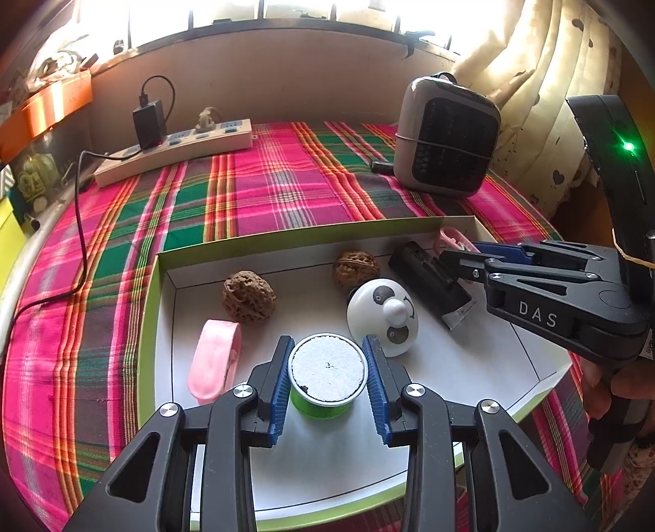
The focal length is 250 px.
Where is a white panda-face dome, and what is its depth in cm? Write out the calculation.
Location: (382, 316)
Edges: (349, 300), (418, 331)
Span in the image = √((418 − 349)² + (331 − 300)²) = 76 px
Real span ≈ 4.3 cm
Distance = focal length × real span / span in the image = 250 × 4.3 / 76 = 14.1 cm
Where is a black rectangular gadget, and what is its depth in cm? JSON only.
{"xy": [430, 282], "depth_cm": 15.2}
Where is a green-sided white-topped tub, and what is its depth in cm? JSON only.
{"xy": [327, 374], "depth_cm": 9.8}
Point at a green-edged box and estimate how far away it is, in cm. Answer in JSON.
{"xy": [286, 239], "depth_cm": 15.1}
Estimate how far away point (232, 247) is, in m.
0.143
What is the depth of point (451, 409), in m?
0.070
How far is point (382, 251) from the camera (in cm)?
18.1
